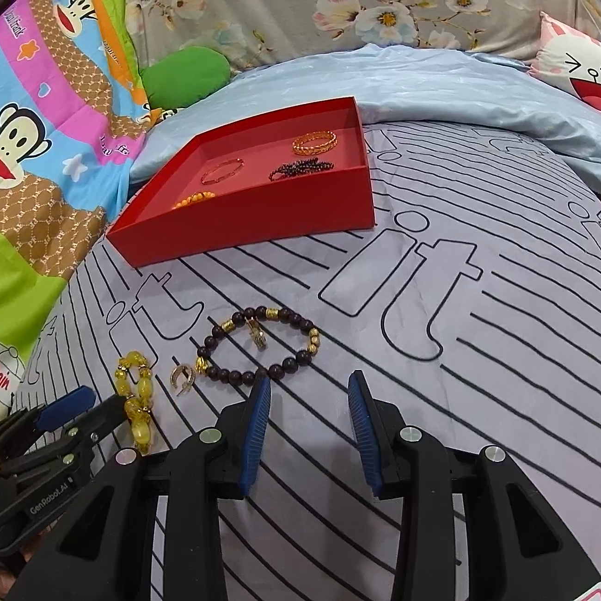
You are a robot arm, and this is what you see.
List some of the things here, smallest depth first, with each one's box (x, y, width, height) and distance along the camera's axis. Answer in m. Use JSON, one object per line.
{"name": "yellow bead bracelet", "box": [114, 350, 39, 104], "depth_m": 0.144}
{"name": "gold earring", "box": [246, 318, 21, 32], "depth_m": 0.156}
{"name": "gold earring", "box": [170, 364, 26, 32], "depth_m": 0.164}
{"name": "red box", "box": [107, 98, 268, 169], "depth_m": 0.195}
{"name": "black bead bracelet", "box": [269, 157, 65, 24], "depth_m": 0.262}
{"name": "gold bangle", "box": [293, 131, 44, 25], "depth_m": 0.301}

